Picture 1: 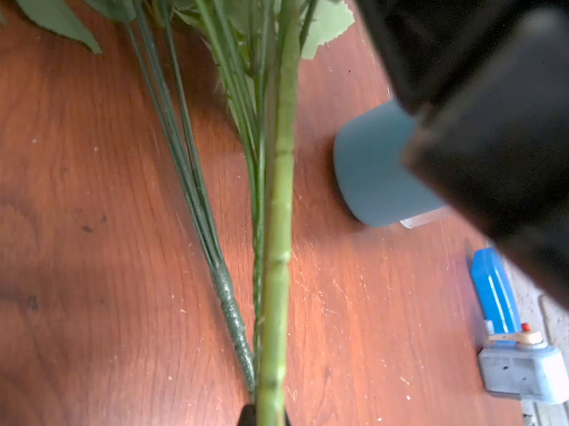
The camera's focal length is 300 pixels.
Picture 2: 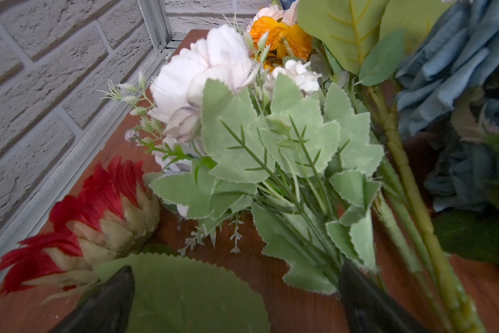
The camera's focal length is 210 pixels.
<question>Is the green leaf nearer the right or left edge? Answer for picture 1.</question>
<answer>left</answer>
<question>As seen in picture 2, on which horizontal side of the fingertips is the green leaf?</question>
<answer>right</answer>
